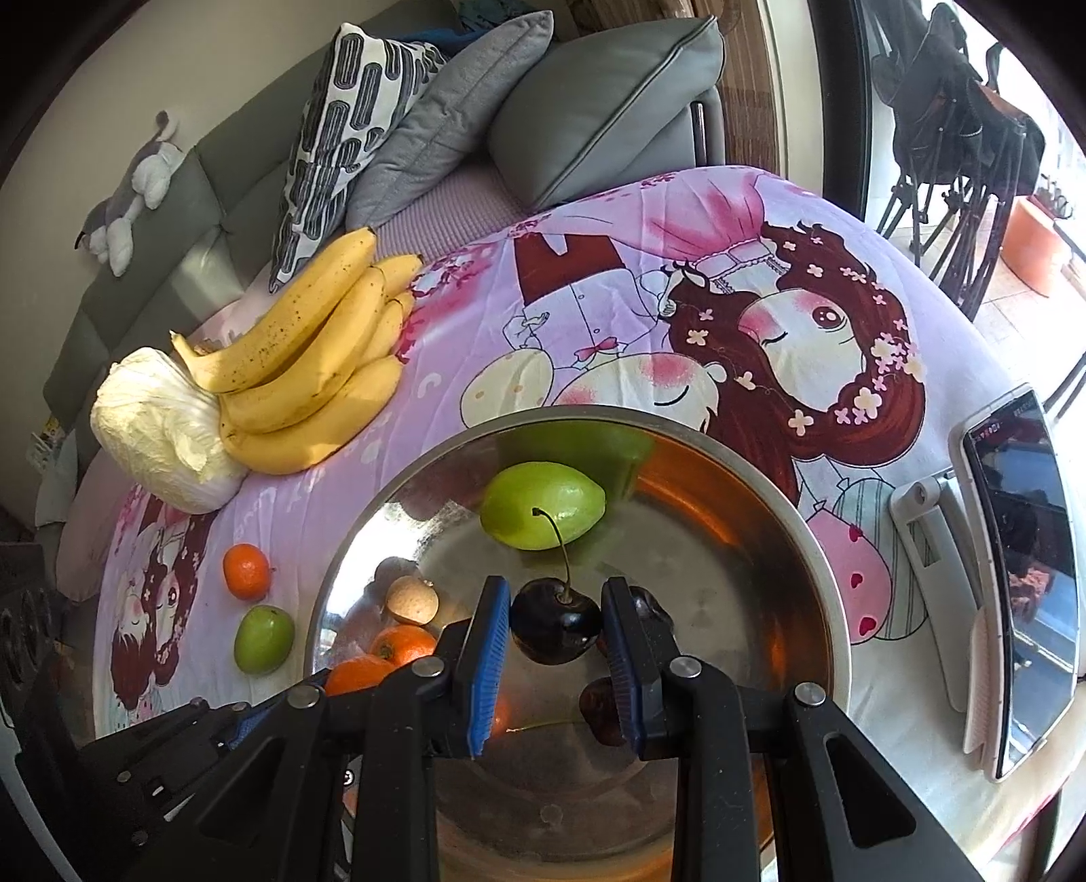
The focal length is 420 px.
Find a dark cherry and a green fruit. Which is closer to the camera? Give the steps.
Dark cherry: pixel (597, 696), depth ≈ 13.9 cm
Green fruit: pixel (556, 488), depth ≈ 17.3 cm
Compare the depths: 13.9 < 17.3
Answer: dark cherry
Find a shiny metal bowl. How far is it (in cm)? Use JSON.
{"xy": [696, 525], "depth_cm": 17.0}
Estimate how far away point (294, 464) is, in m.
0.273
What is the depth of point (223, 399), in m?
0.262
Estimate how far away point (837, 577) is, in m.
0.142
